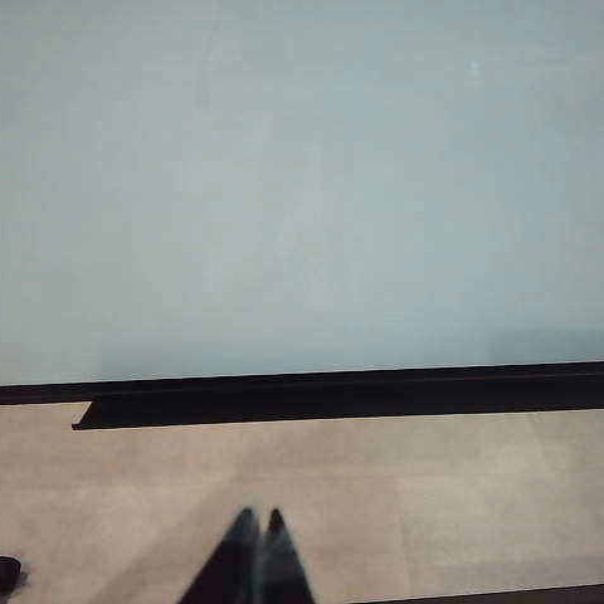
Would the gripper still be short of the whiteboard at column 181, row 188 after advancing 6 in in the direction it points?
yes

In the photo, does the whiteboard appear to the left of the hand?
yes

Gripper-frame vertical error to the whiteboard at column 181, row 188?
1.0 in down

